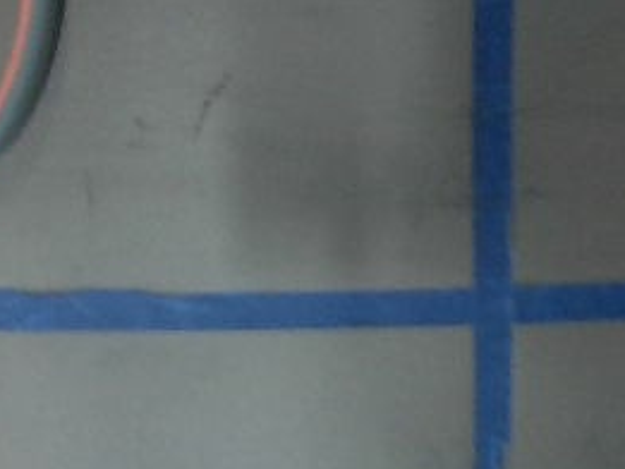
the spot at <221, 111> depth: 11.0 inches
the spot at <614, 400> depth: 11.3 inches
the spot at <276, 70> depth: 10.9 inches
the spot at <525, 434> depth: 11.4 inches
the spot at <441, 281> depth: 11.2 inches
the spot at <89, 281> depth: 11.3 inches
